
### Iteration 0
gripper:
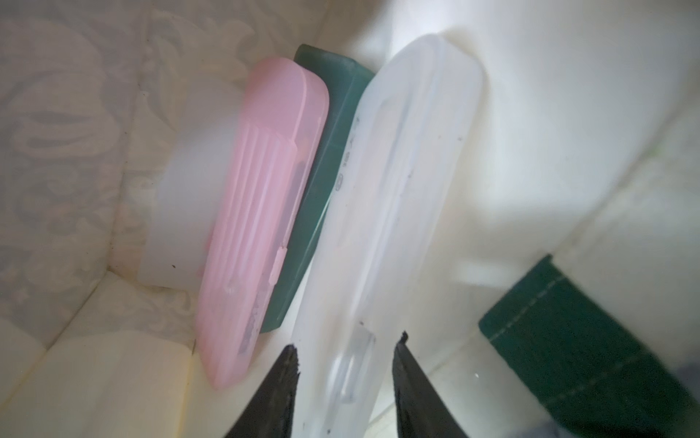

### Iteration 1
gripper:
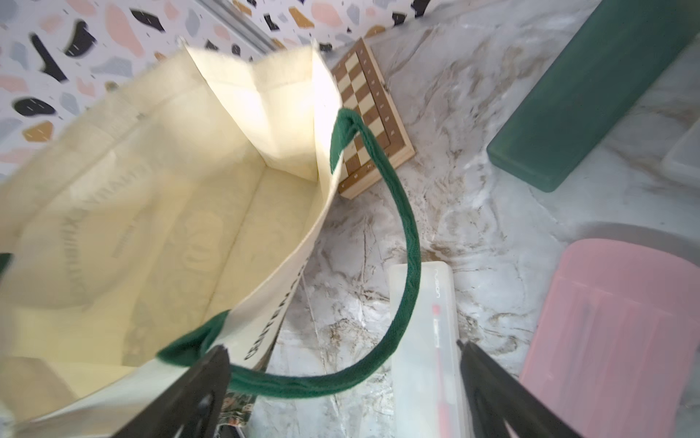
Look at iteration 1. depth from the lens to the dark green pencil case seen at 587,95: 21.2 centimeters
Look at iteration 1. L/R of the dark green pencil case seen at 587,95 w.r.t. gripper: Right
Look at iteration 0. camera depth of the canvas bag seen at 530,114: 9.6 centimeters
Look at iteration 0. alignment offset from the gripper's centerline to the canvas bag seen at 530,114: 7.2 centimeters to the right, 7.9 centimeters up
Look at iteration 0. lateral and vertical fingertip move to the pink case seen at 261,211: 5.7 centimeters to the left, 1.7 centimeters up
